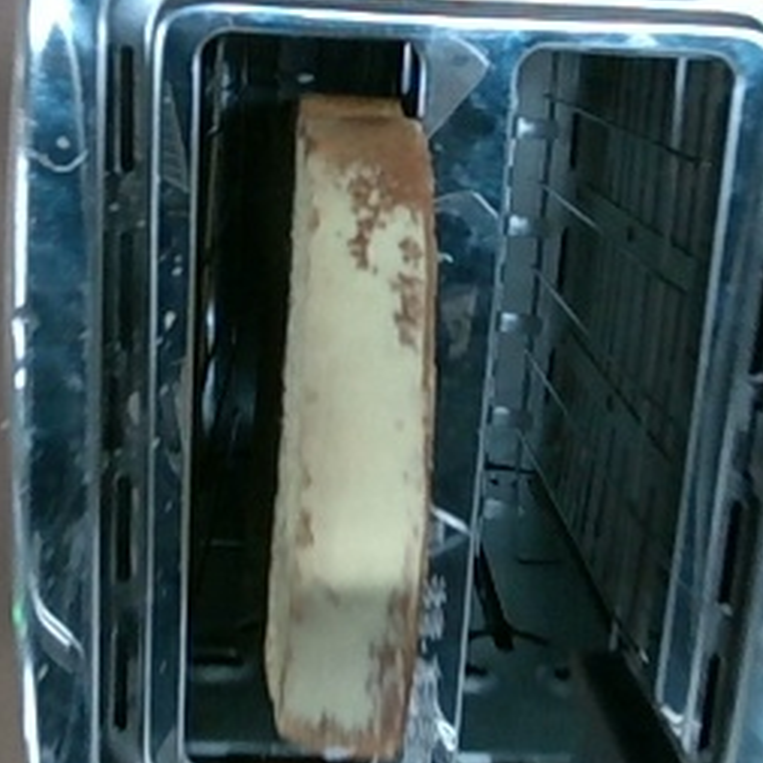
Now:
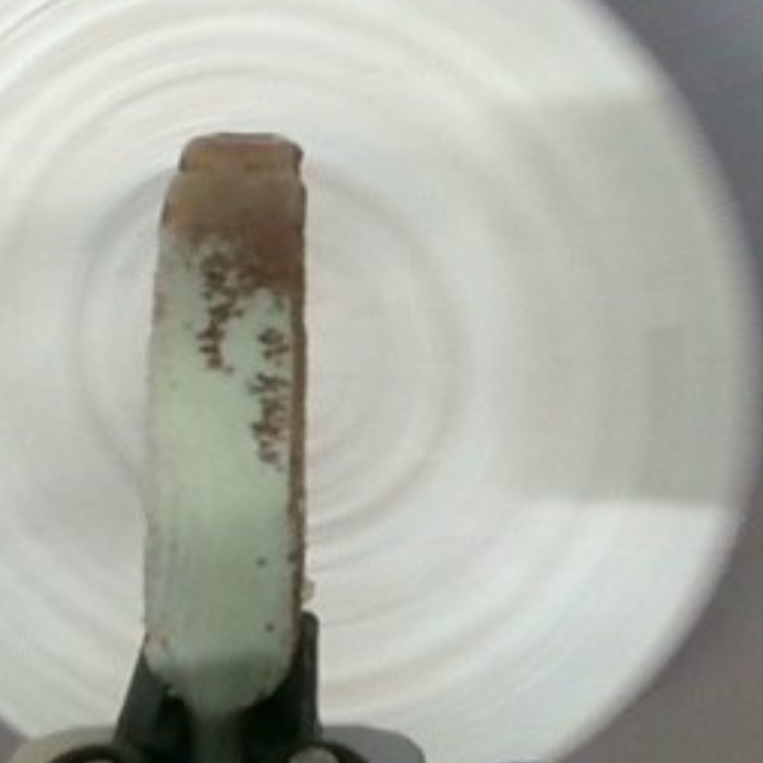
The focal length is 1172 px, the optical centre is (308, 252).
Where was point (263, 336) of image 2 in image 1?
out of view
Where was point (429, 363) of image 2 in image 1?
out of view
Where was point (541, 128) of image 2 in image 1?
out of view
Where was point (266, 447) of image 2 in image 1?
out of view
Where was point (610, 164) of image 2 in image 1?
out of view
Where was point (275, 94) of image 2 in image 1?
out of view
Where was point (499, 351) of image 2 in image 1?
out of view
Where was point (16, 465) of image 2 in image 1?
out of view
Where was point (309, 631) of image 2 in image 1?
on the gripper
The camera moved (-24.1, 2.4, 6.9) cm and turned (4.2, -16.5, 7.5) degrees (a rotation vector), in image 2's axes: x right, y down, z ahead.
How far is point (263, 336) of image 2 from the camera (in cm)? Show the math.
Same point in image 1: out of view, so can't triangulate
Depth by eye ≈ 12.2 cm
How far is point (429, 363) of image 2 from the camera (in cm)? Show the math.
Same point in image 1: out of view, so can't triangulate
Depth by eye ≈ 37.0 cm
